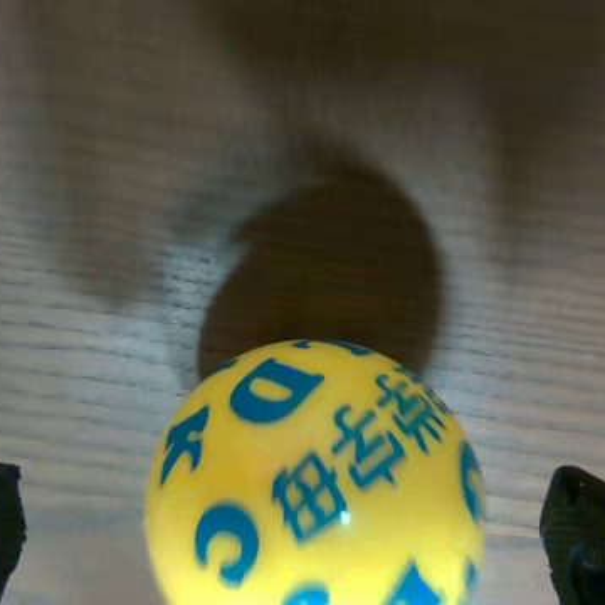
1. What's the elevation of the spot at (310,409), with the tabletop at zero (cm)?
about 4.4 cm
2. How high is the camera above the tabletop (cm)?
about 11.5 cm
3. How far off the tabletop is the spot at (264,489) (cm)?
about 5.4 cm
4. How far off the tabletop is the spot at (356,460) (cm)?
about 5.1 cm
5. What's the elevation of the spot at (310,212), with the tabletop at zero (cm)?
about 0.0 cm
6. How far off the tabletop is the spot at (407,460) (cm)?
about 4.9 cm
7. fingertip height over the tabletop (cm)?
about 4.4 cm
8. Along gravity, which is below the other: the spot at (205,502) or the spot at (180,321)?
the spot at (180,321)
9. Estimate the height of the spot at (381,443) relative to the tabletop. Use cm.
about 4.8 cm
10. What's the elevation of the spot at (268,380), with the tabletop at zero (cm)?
about 3.7 cm
